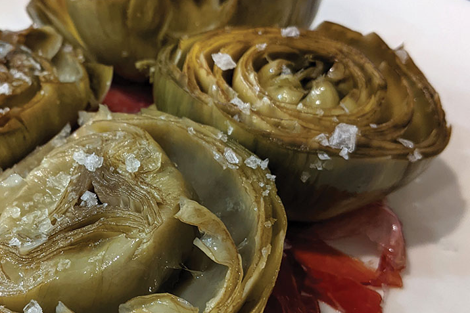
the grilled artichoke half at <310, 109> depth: 16 centimeters.
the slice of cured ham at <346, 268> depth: 17 centimeters.
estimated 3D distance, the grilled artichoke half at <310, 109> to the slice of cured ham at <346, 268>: 4 centimeters.
